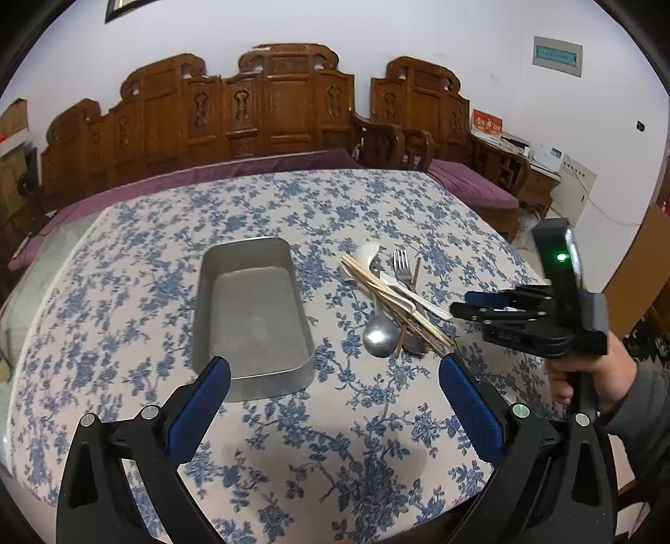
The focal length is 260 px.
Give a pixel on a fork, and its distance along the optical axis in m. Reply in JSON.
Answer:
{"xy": [402, 264], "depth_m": 0.418}

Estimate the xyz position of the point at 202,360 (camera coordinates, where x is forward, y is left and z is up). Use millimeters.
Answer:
(241, 140, -80)

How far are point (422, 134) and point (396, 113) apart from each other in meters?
0.59

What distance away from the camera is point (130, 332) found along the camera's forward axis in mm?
276

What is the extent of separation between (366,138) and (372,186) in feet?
1.84

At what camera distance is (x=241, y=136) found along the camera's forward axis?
1.10 metres

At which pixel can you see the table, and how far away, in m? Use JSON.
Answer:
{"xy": [126, 293], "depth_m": 0.326}

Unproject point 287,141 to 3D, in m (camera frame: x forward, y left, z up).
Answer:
(1.176, 0.245, 0.744)

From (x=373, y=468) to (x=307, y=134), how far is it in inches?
54.62

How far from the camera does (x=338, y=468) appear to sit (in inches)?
7.73

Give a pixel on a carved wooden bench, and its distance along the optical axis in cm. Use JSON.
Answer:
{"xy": [272, 105], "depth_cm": 105.9}

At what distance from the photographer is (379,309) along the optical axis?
341 millimetres

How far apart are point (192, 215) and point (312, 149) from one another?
93.9 cm

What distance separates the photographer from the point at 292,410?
238 millimetres

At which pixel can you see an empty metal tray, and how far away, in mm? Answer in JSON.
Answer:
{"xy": [251, 310], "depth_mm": 325}

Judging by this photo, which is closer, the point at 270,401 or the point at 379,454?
the point at 379,454

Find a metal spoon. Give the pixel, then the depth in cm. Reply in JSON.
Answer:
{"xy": [380, 335], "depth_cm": 30.9}

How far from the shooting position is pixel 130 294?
32.5 cm

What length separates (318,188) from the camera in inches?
24.33

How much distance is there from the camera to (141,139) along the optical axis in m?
0.93

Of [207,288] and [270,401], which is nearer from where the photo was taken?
[270,401]

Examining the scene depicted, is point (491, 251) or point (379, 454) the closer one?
point (379, 454)
